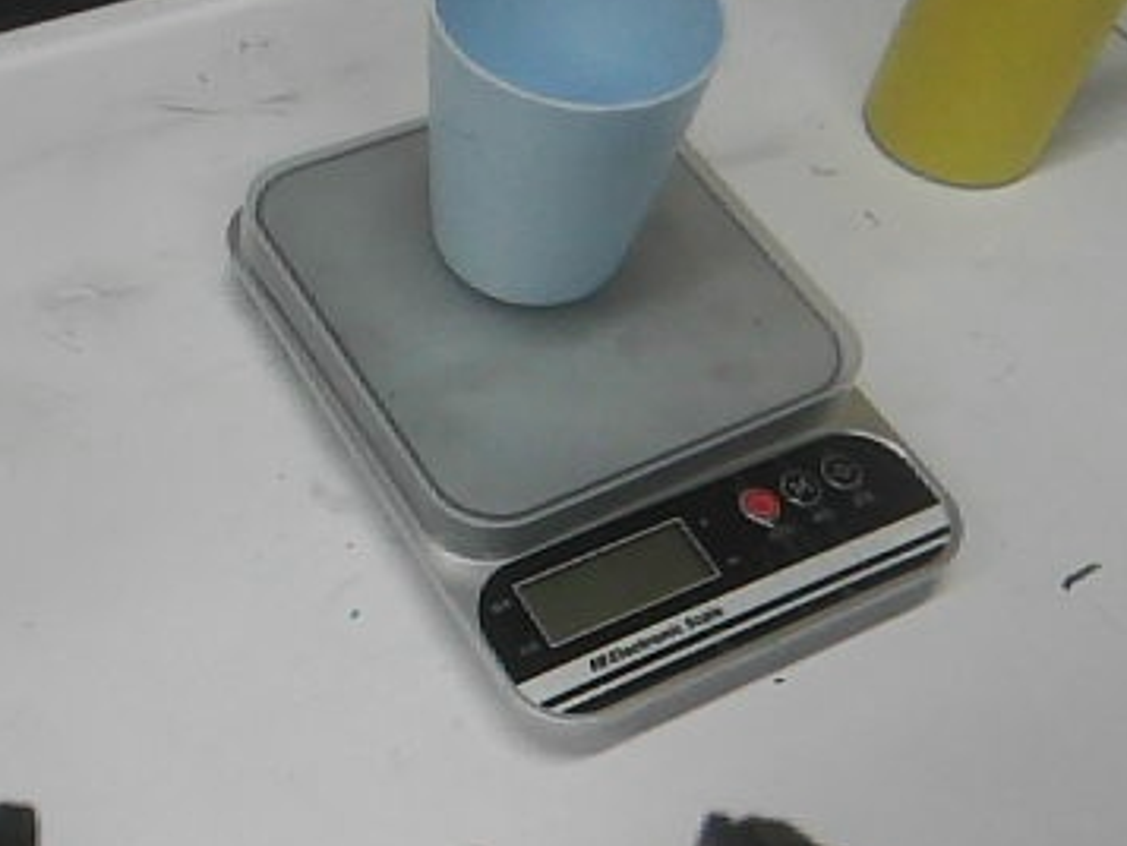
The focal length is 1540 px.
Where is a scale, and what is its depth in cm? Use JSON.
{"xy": [651, 494], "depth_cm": 43.0}
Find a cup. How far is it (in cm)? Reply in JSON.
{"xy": [572, 20], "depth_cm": 42.6}
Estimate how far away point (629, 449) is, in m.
0.421
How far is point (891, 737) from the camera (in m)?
0.419
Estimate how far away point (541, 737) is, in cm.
41.0
